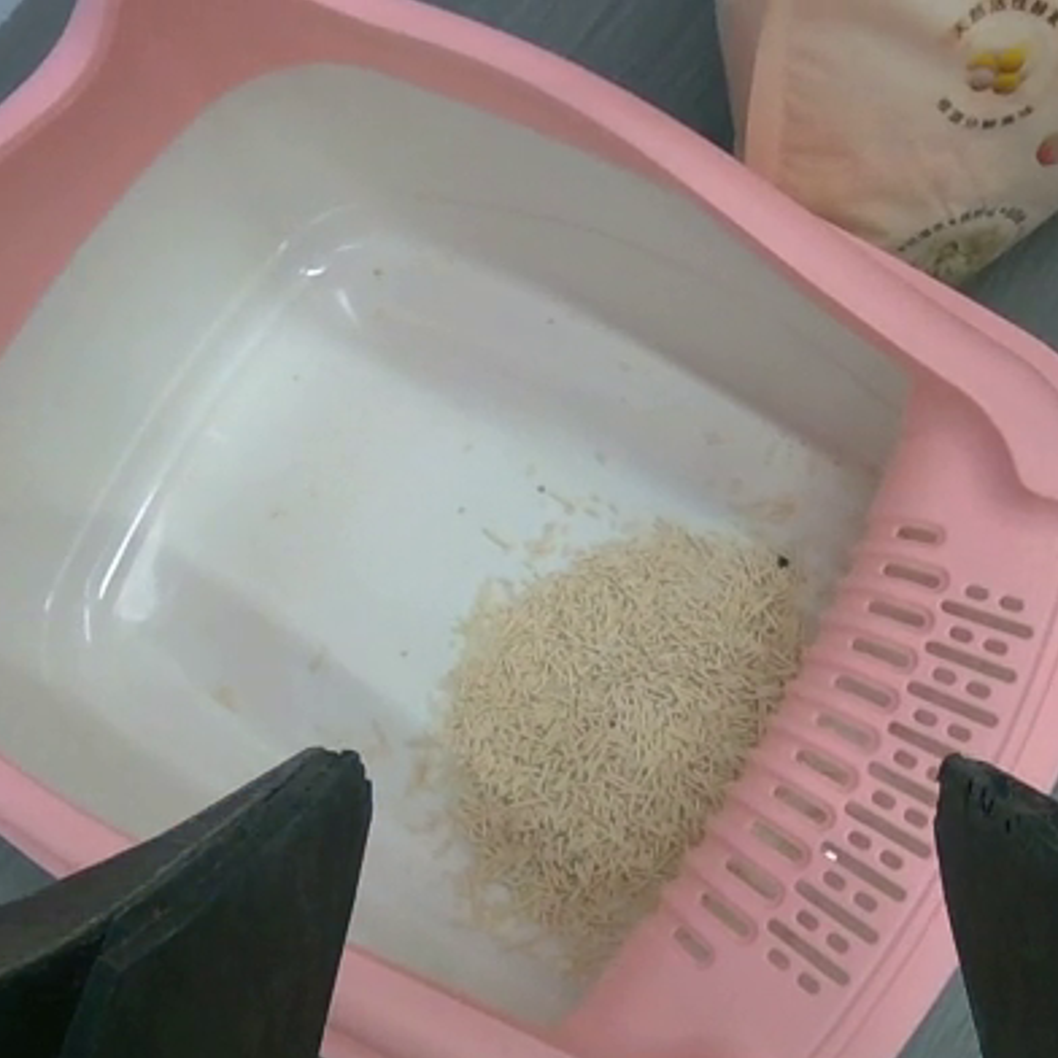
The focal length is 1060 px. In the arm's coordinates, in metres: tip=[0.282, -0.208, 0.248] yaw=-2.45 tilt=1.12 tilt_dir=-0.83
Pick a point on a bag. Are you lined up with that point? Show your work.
Bag: pixel (929, 122)
Going straight down, the gripper lands at: (709, 844)
Gap right in the image ≈ 0.069 m
Gap up in the image ≈ 0.200 m
Image right, in the arm's axes = (cos(yaw), sin(yaw)) = (cos(-2.45), sin(-2.45)) = (-0.770, -0.638)
Image up, in the arm's axes = (-sin(yaw), cos(yaw)) = (0.638, -0.770)
Move = gap right × image right + gap up × image up = 0.069 × (-0.770, -0.638) + 0.200 × (0.638, -0.770) = (0.074, -0.198) m
New position = tip + move = (0.282, -0.208) + (0.074, -0.198) = (0.356, -0.406) m
Length of the move = √(0.074² + (-0.198)²) = 0.211 m
Lined up (within 0.02 m)? 0.211 ≥ 0.02, so no
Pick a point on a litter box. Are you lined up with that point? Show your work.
Litter box: pixel (319, 311)
Going straight down, the gripper lands at: (709, 844)
Gap right in the image ≈ -0.158 m
Gap up in the image ≈ 0.217 m
Image right, in the arm's axes = (cos(yaw), sin(yaw)) = (cos(-2.45), sin(-2.45)) = (-0.770, -0.638)
Image up, in the arm's axes = (-sin(yaw), cos(yaw)) = (0.638, -0.770)
Move = gap right × image right + gap up × image up = -0.158 × (-0.770, -0.638) + 0.217 × (0.638, -0.770) = (0.260, -0.066) m
New position = tip + move = (0.282, -0.208) + (0.260, -0.066) = (0.542, -0.274) m
Length of the move = √(0.260² + (-0.066)²) = 0.268 m
Lined up (within 0.02 m)? 0.268 ≥ 0.02, so no
